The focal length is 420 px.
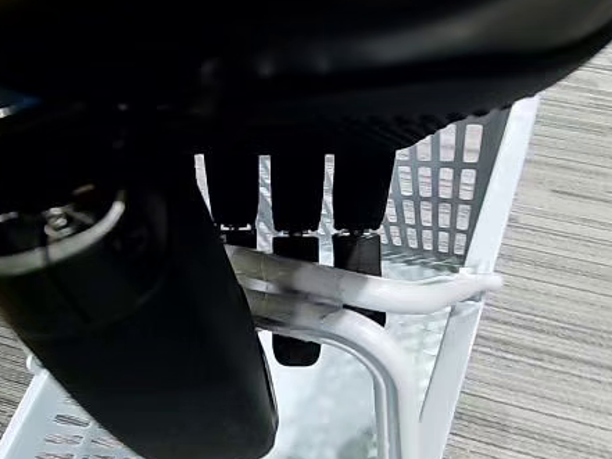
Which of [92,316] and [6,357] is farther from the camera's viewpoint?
[6,357]

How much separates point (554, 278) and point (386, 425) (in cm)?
73.5

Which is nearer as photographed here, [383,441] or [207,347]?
[207,347]

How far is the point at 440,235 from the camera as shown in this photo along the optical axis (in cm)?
43.6

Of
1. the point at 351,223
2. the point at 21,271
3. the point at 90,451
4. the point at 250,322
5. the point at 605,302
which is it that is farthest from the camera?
the point at 605,302

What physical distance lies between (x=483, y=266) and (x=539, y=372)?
50.5cm

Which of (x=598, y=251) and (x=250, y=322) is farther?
(x=598, y=251)

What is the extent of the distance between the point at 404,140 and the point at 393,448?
0.121 m

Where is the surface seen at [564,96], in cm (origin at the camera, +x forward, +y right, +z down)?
(111.7, 61.6, -31.3)

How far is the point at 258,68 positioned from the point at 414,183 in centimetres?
35.8

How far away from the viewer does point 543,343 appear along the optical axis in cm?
67.4

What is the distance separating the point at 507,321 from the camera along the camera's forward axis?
698 millimetres

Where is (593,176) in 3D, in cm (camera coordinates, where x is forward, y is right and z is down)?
(93.0, 58.2, -10.1)

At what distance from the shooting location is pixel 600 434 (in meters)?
0.584

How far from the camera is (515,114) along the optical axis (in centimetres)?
31.4

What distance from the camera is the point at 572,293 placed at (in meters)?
0.738

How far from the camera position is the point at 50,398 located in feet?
0.847

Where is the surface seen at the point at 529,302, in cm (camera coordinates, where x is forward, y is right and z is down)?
(72.2, 36.9, 12.5)

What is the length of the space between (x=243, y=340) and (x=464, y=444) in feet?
2.003

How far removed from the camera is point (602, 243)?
0.815 meters

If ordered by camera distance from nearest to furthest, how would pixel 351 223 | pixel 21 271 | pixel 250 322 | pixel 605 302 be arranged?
pixel 21 271
pixel 250 322
pixel 351 223
pixel 605 302

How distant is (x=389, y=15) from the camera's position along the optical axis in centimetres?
5.1
